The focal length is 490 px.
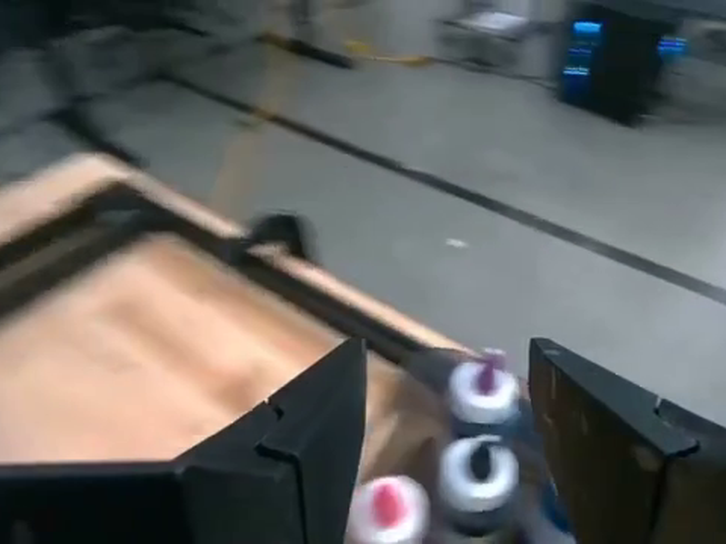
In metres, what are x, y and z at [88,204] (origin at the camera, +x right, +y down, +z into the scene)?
(-0.259, -0.064, 0.484)

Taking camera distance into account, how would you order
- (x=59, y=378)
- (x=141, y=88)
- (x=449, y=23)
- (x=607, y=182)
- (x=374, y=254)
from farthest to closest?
(x=449, y=23)
(x=141, y=88)
(x=607, y=182)
(x=374, y=254)
(x=59, y=378)

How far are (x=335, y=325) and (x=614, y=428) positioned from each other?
323mm

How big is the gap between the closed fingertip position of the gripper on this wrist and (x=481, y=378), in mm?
123

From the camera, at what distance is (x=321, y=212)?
184.9 cm

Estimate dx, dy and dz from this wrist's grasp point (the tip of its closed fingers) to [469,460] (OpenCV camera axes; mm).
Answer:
(28, 66, 107)

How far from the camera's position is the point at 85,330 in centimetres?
39.9

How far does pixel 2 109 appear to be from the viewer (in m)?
2.484

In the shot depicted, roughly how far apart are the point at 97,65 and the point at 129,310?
299.5 cm

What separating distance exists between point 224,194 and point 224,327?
164.7 cm

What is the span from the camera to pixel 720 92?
8.153 ft

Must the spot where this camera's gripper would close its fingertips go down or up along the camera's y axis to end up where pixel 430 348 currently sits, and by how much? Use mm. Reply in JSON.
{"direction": "down", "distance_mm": 37}

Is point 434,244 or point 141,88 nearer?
point 434,244

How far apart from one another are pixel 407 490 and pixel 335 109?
241.2cm

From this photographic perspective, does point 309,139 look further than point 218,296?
Yes

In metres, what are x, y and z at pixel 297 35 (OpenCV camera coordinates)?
(-0.395, -1.448, 3.017)

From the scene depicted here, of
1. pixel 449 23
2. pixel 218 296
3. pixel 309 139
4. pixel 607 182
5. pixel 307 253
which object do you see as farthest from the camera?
pixel 449 23

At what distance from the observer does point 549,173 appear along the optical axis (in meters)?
2.001

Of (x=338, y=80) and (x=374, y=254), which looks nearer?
(x=374, y=254)

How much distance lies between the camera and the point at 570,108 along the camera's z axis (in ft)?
7.939

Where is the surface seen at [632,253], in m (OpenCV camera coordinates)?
(0.957, -0.067, 1.643)

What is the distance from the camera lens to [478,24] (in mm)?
2702

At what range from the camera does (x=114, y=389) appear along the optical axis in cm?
35.9

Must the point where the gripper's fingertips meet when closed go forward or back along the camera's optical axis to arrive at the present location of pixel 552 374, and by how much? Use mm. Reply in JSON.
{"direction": "back", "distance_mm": 22}

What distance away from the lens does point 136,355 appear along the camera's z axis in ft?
1.243

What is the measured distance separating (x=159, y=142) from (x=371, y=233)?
113.0 centimetres

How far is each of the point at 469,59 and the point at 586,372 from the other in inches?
122.69
